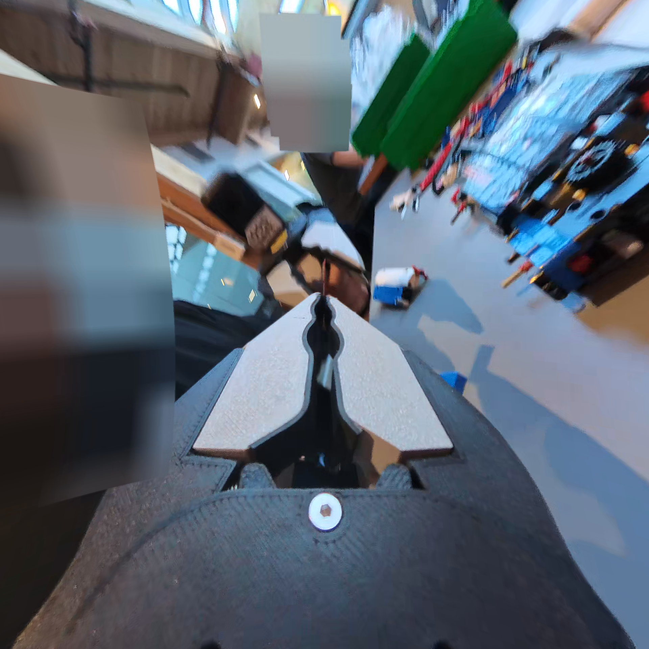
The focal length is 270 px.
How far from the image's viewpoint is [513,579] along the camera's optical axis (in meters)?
0.04

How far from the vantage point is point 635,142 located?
0.394 ft

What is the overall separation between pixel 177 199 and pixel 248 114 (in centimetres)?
515.3

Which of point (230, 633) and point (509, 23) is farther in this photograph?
point (509, 23)

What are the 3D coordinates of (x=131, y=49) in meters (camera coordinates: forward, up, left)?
(2.955, 2.980, 2.096)

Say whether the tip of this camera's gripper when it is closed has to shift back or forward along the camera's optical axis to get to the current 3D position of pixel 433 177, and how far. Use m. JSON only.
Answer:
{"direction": "forward", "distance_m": 0.347}

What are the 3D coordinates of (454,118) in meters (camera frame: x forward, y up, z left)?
(0.579, 0.437, -0.277)

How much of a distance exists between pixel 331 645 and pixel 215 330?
1.441 feet

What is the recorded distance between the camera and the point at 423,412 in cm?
7.4

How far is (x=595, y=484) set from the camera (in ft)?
0.37

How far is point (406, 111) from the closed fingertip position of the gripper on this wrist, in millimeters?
633

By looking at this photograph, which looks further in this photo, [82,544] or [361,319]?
[361,319]

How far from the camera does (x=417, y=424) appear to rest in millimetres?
70

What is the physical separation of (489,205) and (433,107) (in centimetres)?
56.0

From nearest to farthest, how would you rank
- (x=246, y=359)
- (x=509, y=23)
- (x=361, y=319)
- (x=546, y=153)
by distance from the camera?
(x=246, y=359) → (x=361, y=319) → (x=546, y=153) → (x=509, y=23)

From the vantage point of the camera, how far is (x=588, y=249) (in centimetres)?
14.2

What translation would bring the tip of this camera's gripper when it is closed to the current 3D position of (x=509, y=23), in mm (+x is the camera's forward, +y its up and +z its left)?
(317, 505, -320)

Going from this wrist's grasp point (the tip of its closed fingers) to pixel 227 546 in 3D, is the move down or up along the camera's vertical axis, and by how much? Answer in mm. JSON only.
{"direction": "down", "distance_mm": 51}

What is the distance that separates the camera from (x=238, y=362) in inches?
3.55

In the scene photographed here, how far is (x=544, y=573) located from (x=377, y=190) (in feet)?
3.35

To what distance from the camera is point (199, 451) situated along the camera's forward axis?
0.06 meters

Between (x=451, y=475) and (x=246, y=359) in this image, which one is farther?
(x=246, y=359)

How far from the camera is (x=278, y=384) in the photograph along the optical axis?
82 mm

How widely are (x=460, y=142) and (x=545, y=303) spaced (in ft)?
1.42

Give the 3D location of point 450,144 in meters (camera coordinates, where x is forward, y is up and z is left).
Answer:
(0.497, 0.329, -0.230)

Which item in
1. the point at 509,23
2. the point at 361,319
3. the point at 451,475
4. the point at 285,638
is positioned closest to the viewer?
the point at 285,638

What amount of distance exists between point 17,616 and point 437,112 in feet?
2.87
